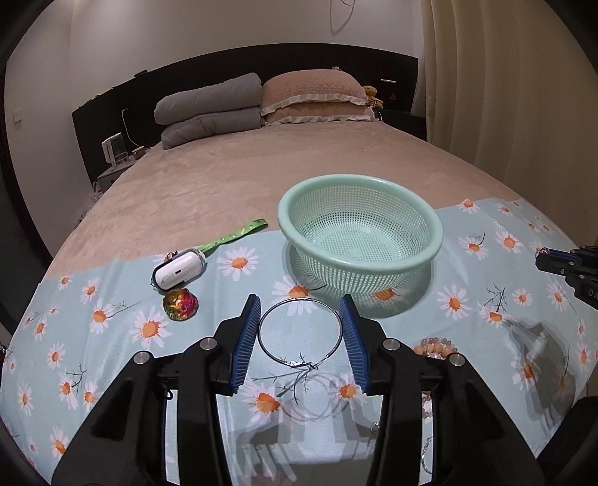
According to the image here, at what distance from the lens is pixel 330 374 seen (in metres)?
0.20

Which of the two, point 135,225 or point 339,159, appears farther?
point 339,159

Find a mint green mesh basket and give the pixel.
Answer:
(434,224)

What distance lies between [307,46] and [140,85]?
1.27 metres

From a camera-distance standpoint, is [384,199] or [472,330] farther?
[384,199]

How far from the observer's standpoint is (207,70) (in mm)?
1186

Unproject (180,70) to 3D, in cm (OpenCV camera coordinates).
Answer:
(-84.3, -123.5, 113.3)

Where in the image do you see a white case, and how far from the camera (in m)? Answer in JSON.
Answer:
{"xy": [178, 270], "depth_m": 0.284}

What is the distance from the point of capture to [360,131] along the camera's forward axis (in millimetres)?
958

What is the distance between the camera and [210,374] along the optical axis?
6.2cm

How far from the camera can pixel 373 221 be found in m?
0.37

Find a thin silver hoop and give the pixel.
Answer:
(299, 362)

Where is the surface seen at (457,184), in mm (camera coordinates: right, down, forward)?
(428, -157, 498)

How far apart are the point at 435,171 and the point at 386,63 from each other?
1.48 m

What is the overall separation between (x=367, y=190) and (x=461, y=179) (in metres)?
0.42

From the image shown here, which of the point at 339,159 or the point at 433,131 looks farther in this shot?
the point at 433,131

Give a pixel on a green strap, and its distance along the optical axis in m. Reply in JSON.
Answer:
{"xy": [236, 236], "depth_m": 0.352}

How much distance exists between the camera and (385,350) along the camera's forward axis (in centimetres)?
6.9

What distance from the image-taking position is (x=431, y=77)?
3.646ft

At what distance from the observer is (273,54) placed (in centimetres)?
120.8

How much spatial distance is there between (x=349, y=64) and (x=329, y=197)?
1641 mm
